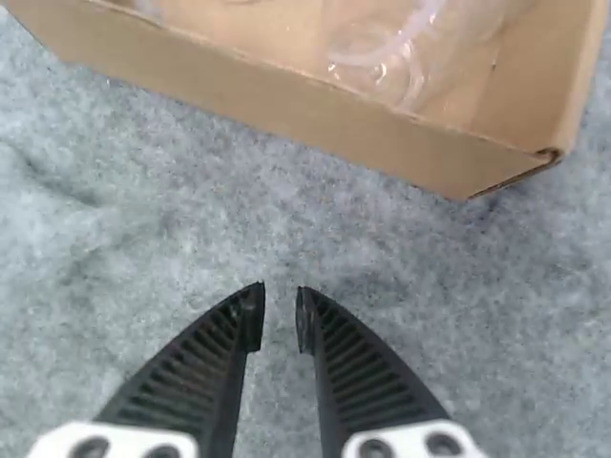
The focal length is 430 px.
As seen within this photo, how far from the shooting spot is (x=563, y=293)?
0.150 metres

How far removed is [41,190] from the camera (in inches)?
5.50

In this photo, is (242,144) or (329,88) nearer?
(329,88)

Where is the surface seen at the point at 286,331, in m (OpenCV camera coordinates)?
(-0.009, 0.033, 0.141)

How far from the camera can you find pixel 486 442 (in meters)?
0.142

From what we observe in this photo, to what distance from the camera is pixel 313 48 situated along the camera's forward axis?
15.4 cm

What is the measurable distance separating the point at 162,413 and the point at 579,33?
12.8 centimetres

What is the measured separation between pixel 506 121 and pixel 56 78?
0.146 m

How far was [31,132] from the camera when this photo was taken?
0.467 ft

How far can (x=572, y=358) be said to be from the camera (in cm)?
14.8

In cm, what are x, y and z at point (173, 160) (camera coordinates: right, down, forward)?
(-4.7, -2.3, 14.5)

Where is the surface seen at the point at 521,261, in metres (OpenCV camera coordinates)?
(0.072, 0.011, 0.150)

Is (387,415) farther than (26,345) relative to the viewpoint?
No

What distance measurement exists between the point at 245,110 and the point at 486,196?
0.088 m

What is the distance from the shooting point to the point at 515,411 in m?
0.144

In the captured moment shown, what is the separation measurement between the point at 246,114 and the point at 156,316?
7.1cm

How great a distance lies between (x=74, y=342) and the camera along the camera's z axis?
0.135 metres

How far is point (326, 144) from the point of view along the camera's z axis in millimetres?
142

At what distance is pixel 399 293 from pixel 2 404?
13.0 cm

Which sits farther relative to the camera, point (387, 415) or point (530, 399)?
point (530, 399)

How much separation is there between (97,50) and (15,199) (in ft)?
0.180
